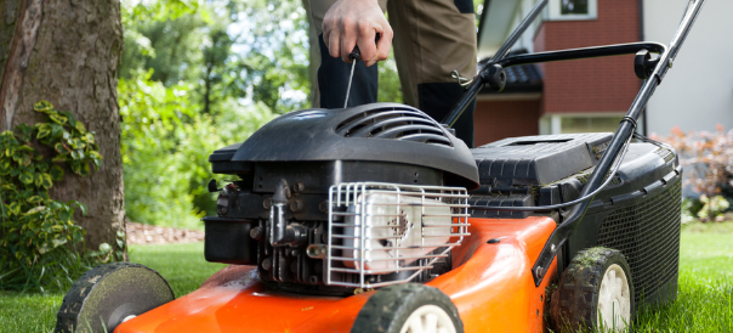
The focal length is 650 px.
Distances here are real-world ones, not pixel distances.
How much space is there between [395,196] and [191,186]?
14.7m

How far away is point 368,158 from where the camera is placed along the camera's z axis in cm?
124

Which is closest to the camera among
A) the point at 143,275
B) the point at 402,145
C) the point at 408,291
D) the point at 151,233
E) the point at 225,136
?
the point at 408,291

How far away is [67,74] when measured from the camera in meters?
3.05

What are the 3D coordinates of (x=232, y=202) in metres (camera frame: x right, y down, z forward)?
(-0.28, 0.08, 1.38)

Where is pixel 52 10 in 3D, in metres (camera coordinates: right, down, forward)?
(-1.46, -0.72, 3.02)

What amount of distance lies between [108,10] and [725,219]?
28.9 ft

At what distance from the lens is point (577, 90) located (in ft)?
35.2

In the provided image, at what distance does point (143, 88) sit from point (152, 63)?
666 inches

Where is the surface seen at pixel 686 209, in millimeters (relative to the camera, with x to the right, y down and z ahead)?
(4704, 634, 9491)

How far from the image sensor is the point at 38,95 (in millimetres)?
2988

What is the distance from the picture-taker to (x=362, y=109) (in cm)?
132

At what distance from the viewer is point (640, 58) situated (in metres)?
2.01

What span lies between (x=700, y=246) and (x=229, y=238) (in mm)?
5632

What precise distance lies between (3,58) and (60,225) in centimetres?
83

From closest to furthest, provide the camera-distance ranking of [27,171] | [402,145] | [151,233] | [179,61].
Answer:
[402,145] → [27,171] → [151,233] → [179,61]

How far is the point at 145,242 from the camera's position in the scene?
27.9 feet

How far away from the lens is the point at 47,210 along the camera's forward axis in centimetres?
282

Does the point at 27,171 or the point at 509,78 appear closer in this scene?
the point at 27,171

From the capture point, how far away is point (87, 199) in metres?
3.10

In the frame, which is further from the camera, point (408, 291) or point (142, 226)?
point (142, 226)

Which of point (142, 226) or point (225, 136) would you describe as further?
point (225, 136)

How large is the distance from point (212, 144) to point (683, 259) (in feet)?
40.5
